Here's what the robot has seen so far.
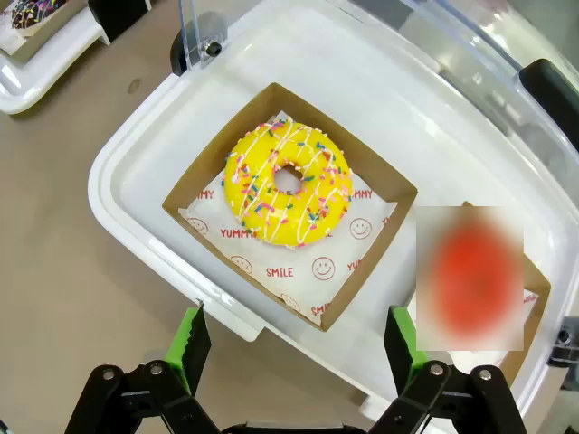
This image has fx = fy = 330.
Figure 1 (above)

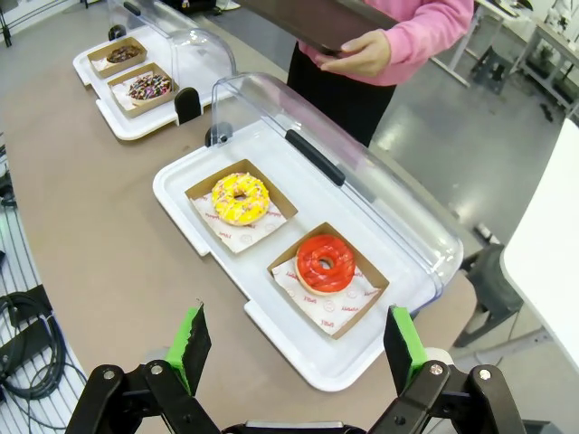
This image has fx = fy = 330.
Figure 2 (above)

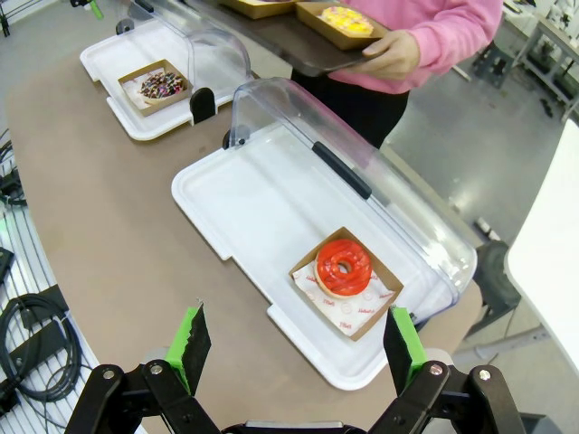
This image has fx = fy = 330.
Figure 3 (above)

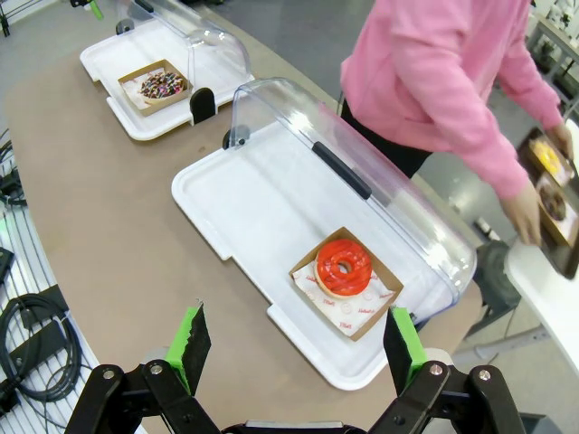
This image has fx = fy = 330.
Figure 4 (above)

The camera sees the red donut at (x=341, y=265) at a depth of 50.5cm.
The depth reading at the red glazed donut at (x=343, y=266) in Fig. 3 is 50.5cm.
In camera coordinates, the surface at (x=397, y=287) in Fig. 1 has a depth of 25.2cm.
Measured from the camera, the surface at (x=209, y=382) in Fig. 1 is 22.8cm away.
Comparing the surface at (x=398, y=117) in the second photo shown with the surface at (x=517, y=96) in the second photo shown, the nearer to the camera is the surface at (x=398, y=117) in the second photo shown.
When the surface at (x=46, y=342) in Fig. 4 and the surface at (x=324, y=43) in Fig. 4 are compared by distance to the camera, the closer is the surface at (x=46, y=342) in Fig. 4.
